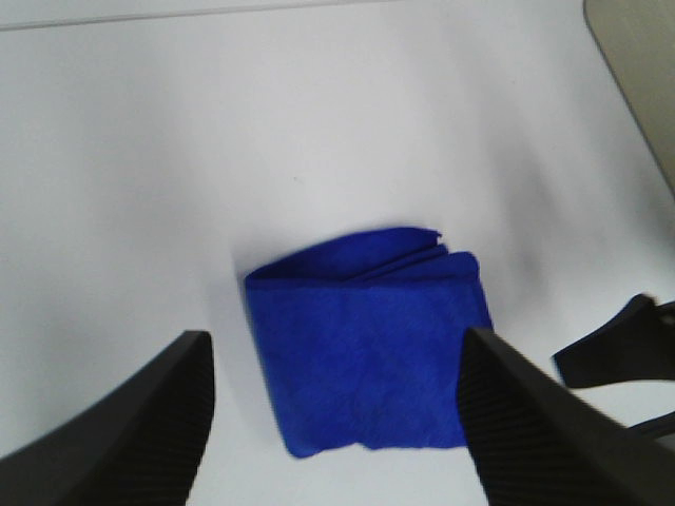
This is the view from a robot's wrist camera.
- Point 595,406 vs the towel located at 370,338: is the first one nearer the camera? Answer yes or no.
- no
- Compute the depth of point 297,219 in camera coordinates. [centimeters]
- 36.1 cm
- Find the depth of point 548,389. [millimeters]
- 90 mm
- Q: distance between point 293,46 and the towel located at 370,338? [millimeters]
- 217 mm
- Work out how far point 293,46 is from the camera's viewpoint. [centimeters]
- 38.4 cm
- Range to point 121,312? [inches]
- 12.1 in
